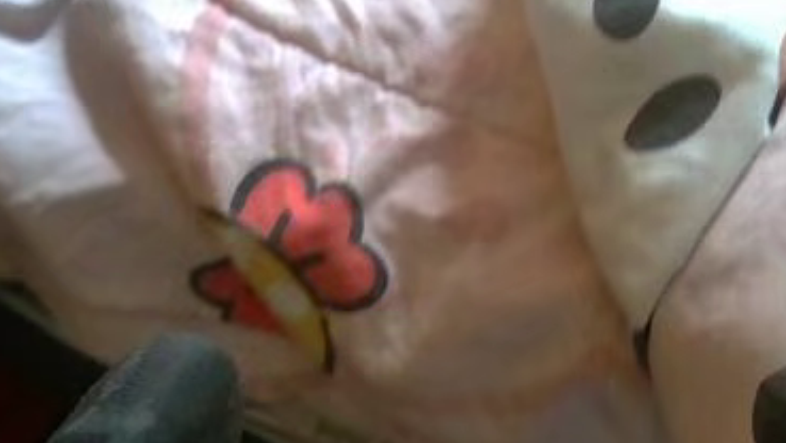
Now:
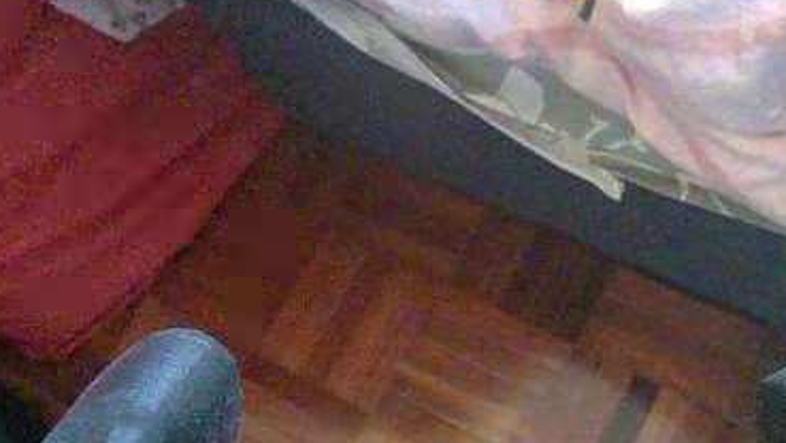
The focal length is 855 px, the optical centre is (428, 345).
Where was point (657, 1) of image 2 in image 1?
[402, 362]
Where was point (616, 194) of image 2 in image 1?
out of view
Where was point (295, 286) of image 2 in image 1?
out of view
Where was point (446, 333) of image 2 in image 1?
out of view
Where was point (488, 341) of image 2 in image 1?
out of view
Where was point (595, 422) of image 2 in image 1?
out of view
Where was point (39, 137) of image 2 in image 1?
out of view
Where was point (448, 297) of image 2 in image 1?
out of view
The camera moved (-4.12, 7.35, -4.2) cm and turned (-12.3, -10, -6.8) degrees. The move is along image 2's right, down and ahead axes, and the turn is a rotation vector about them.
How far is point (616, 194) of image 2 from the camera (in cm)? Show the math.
Same point in image 1: out of view, so can't triangulate
Depth ≈ 48.5 cm
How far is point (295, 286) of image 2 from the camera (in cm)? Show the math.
Same point in image 1: out of view, so can't triangulate
Depth ≈ 77.5 cm
